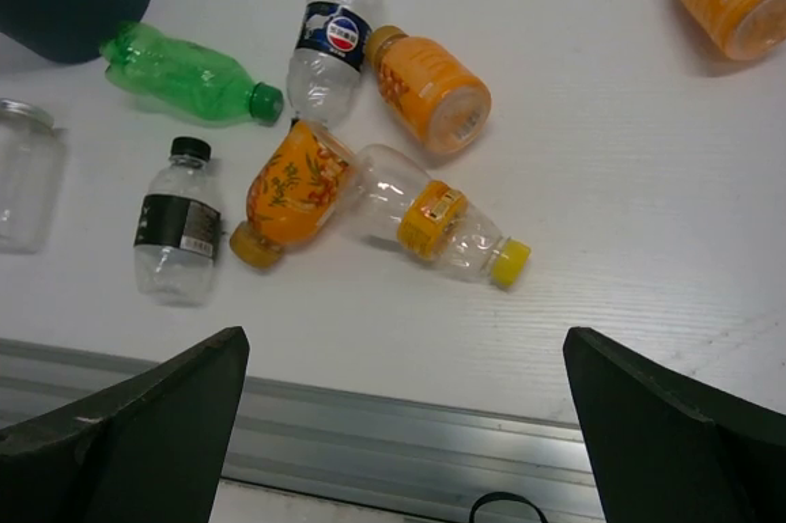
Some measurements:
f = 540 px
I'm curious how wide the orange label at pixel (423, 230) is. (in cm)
3.1 centimeters.
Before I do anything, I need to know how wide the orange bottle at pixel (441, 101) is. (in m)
0.056 meters.
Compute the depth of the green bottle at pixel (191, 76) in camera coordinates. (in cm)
45.7 centimeters.
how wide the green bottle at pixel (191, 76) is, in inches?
2.2 inches.
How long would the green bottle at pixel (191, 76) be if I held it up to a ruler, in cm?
16.7 centimeters.
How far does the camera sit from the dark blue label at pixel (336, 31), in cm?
42.6 centimeters.
